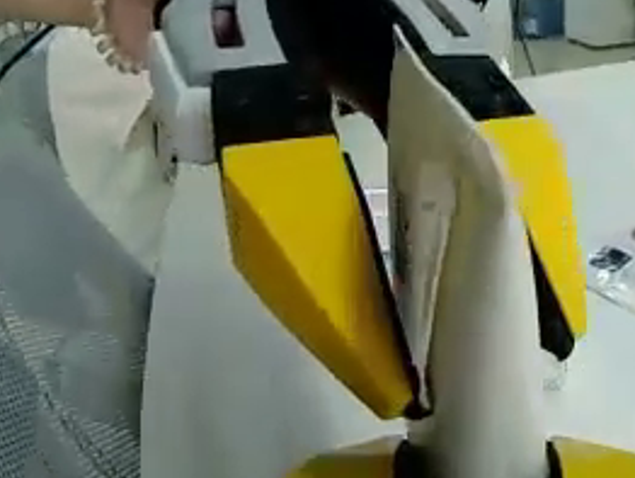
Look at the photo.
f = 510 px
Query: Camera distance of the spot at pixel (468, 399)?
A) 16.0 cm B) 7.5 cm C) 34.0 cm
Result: B)
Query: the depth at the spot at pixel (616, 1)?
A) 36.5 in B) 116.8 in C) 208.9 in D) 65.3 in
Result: B)
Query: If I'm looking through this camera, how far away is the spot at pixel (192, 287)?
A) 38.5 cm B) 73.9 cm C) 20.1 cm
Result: A)
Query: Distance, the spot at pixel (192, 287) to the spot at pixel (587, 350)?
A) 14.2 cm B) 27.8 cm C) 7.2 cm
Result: B)
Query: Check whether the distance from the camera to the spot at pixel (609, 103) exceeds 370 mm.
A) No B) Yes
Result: B)
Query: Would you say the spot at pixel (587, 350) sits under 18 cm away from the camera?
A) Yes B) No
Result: B)
